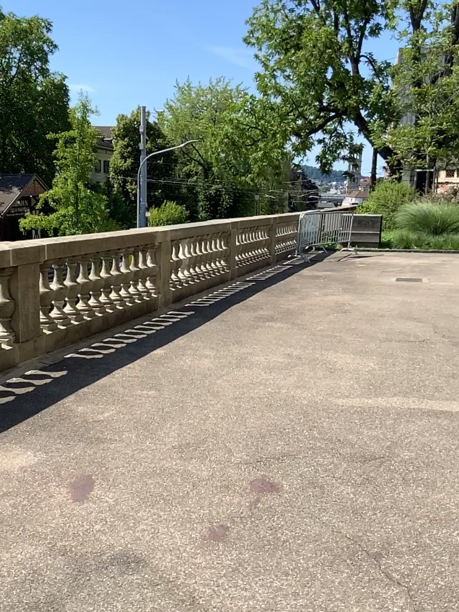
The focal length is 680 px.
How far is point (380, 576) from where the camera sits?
2.74 m

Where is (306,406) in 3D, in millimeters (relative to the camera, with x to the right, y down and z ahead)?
(552, 724, 4930)

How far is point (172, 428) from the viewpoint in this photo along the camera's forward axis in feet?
14.8

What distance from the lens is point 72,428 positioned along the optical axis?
4499 millimetres

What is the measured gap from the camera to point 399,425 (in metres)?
4.47

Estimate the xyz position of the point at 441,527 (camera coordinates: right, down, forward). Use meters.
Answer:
(0.96, 1.01, 3.14)

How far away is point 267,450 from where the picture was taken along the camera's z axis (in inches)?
161

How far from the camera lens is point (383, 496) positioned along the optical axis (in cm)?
347

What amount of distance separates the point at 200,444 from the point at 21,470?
3.53 feet

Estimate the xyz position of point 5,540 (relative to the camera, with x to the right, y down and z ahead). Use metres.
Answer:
(-1.00, 1.04, 3.00)

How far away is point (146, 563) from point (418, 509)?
1362 millimetres

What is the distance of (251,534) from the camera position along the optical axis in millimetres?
3058

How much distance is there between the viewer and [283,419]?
4.69 metres

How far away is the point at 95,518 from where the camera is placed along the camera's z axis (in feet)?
10.5
